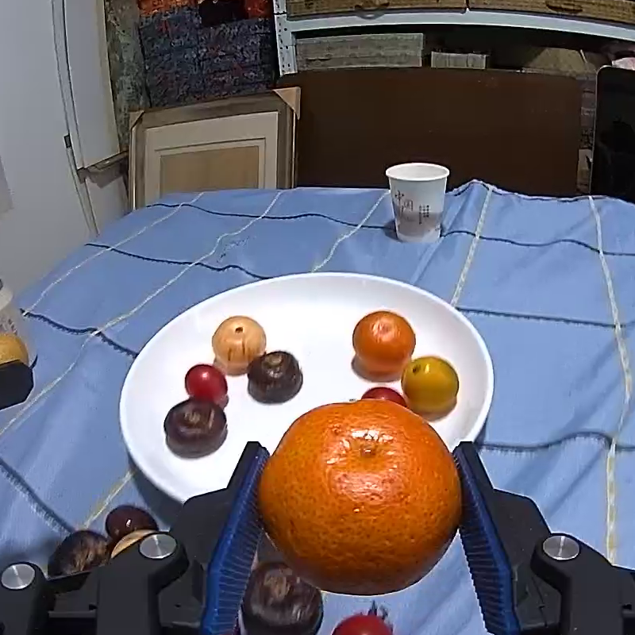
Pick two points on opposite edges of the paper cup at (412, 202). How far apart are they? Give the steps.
Actual size ≈ 6.0 cm
Edge pixels: (391, 202), (444, 202)
Apparent size = 444 - 391 = 53 px
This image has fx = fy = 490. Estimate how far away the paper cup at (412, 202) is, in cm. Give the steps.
Depth = focal length * actual size / apparent size = 490 * 6.0 / 53 = 55.5 cm
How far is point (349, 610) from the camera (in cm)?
21.8
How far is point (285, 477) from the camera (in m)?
0.103
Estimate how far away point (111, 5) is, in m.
1.265
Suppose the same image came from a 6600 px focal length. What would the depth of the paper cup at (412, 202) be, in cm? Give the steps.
Depth = focal length * actual size / apparent size = 6600 * 6.0 / 53 = 747.2 cm
